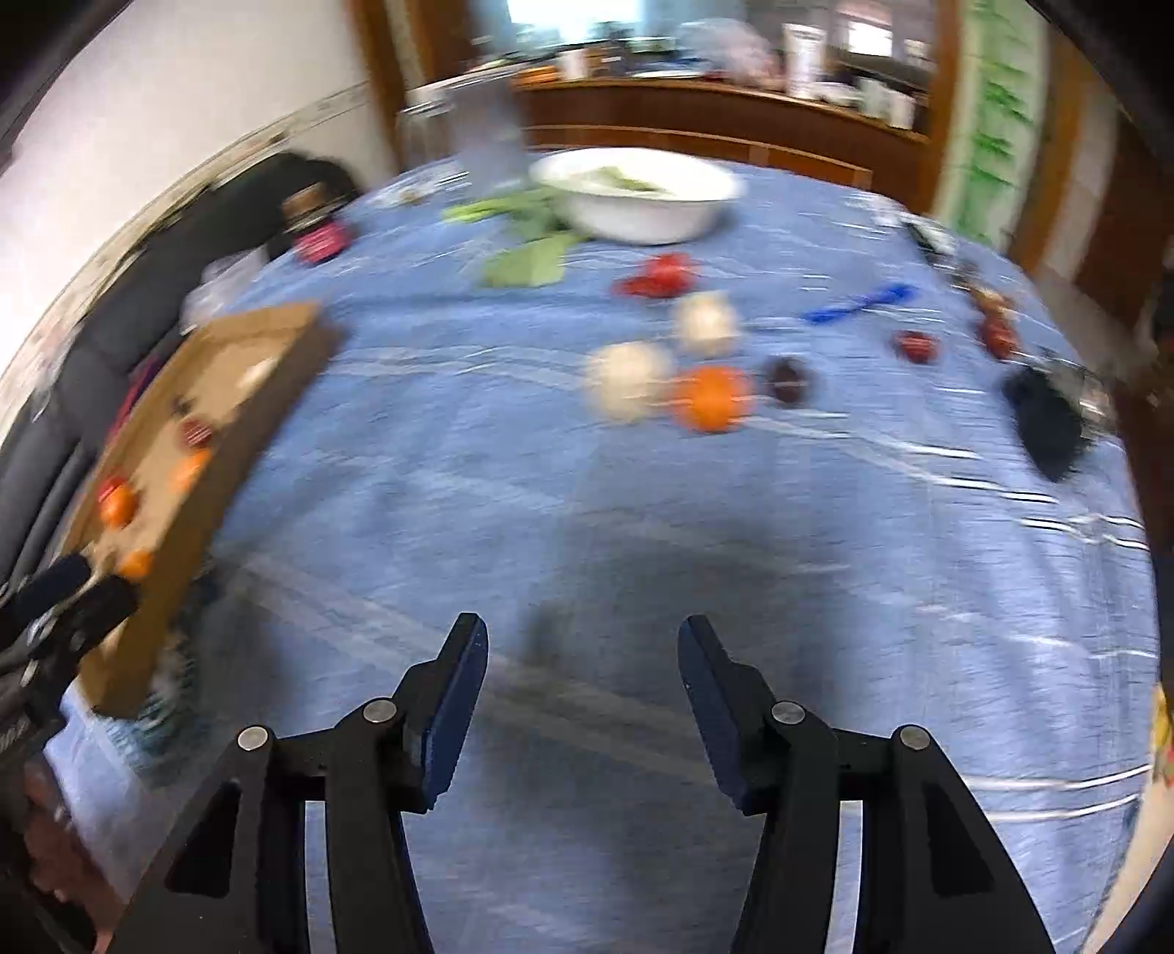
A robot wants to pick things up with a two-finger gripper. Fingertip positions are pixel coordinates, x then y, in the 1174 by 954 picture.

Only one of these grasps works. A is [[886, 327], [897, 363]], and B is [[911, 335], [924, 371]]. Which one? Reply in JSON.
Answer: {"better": "B", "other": "slips"}

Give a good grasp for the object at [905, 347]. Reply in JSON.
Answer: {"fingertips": [[909, 327], [929, 382]]}

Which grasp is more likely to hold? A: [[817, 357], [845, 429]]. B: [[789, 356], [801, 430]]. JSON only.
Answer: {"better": "B", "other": "misses"}

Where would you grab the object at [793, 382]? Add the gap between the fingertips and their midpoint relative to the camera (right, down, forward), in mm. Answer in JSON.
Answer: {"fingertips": [[741, 374], [825, 405]], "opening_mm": 47, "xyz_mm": [103, -60, 208]}

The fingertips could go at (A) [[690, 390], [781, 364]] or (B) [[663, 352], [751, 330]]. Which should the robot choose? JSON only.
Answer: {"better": "B", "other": "misses"}

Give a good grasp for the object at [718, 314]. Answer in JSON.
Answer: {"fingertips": [[664, 339], [744, 331]]}

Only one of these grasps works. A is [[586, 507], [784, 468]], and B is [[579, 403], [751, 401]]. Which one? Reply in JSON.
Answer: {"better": "B", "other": "misses"}

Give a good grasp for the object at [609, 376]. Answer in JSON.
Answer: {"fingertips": [[664, 435], [670, 364]]}

